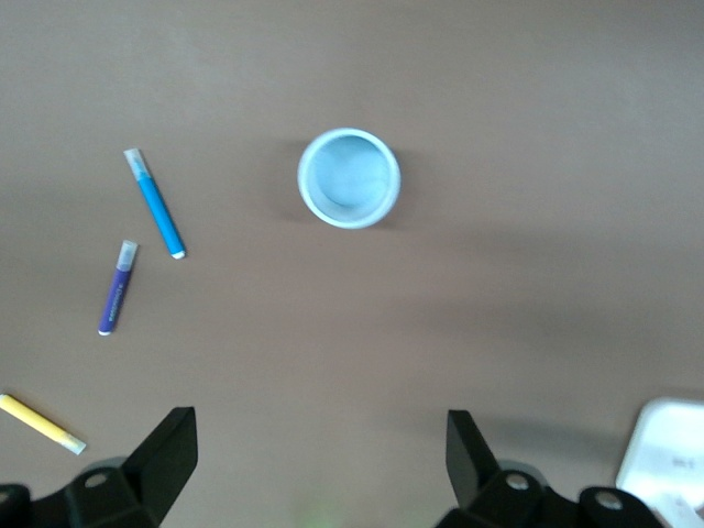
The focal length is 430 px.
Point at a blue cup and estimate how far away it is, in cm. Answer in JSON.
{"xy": [349, 178], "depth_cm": 48.3}
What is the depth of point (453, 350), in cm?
54.5
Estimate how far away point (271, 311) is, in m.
0.54
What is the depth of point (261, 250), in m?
0.51
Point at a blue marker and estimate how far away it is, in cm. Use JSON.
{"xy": [155, 204], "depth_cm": 49.2}
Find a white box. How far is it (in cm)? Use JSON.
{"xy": [671, 451], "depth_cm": 55.7}
